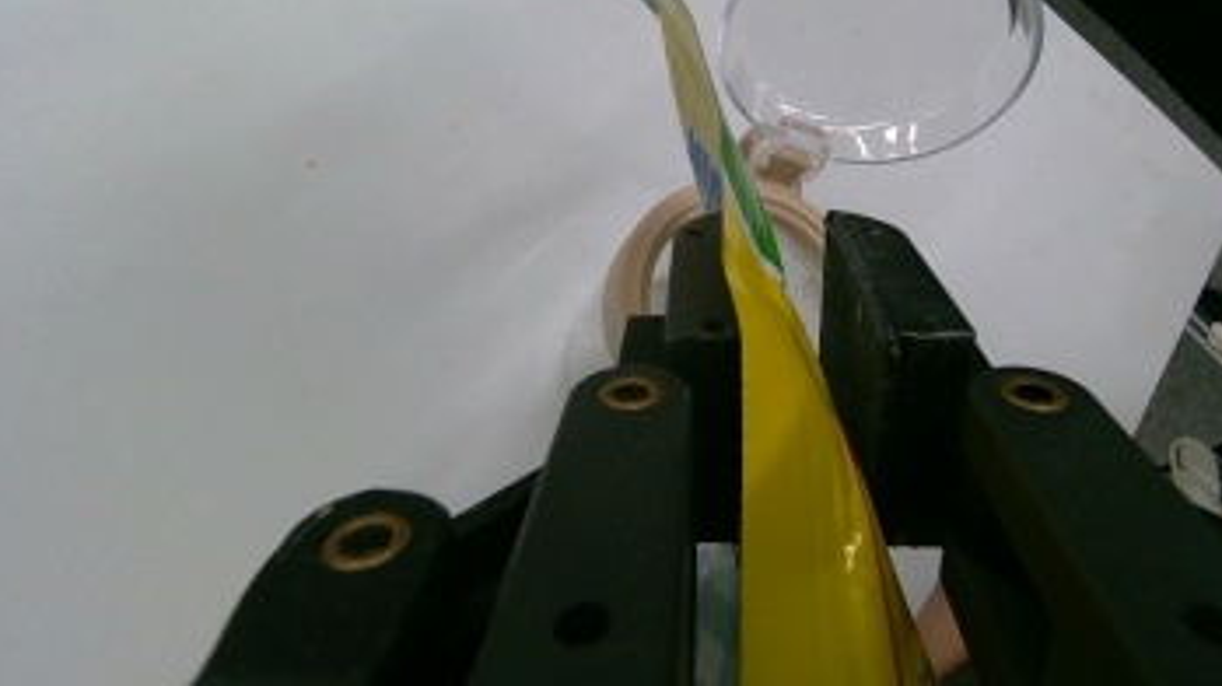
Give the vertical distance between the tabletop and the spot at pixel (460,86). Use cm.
Approx. 0.0 centimetres
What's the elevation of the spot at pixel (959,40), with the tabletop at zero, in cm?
Approx. 14.9 centimetres
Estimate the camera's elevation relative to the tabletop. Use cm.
Approx. 28.2 centimetres
